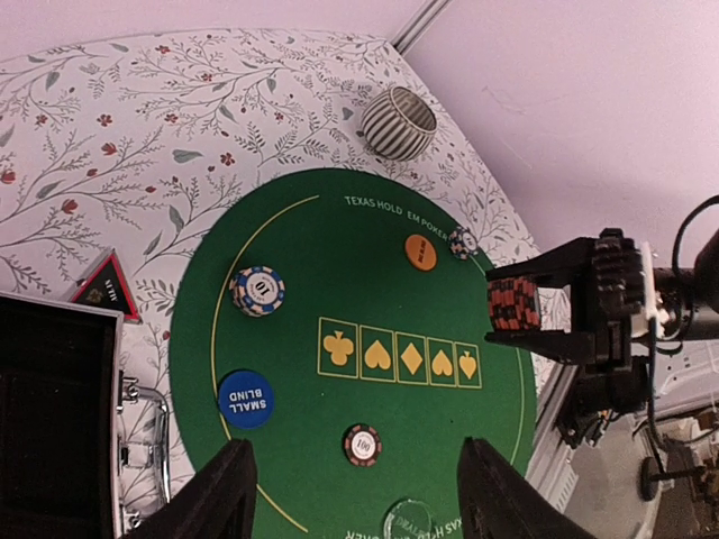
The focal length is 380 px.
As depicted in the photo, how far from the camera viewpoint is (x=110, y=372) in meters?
0.22

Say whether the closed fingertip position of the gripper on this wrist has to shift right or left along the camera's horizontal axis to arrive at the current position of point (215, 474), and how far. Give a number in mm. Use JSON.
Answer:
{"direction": "left", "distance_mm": 32}

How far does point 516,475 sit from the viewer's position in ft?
0.23

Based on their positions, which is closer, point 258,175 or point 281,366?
point 281,366

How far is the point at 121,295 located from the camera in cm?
26.2

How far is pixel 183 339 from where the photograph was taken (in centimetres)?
28.5

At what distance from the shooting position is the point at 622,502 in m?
0.54

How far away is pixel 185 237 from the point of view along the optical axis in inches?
12.67

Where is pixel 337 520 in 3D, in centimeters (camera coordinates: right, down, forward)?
(-1.7, 22.4, 28.4)

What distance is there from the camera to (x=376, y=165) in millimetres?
509

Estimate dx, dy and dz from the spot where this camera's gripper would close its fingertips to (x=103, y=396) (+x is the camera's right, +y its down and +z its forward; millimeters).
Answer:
(-168, 36, 113)

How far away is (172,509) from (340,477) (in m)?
0.28

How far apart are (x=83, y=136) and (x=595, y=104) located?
75.9 centimetres

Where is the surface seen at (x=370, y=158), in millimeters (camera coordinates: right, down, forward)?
(18, -144, 507)

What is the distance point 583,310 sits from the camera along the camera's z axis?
249 mm

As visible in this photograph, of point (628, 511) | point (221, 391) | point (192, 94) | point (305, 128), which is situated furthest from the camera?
point (628, 511)

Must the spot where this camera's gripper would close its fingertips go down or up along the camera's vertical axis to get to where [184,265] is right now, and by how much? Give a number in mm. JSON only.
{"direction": "up", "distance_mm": 51}

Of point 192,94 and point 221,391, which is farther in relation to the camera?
point 192,94

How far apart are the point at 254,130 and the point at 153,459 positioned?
35.5 cm

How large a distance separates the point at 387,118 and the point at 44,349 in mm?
447

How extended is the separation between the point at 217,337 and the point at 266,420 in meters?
0.08

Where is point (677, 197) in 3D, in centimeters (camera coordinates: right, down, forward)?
(56.5, -11.9, 50.3)

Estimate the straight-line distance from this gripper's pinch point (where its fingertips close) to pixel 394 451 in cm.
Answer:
28.5

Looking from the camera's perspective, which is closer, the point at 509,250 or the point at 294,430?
the point at 294,430

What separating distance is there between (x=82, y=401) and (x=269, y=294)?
0.17 meters

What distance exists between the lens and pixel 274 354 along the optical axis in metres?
0.32

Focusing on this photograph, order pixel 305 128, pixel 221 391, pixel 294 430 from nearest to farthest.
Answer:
pixel 221 391, pixel 294 430, pixel 305 128
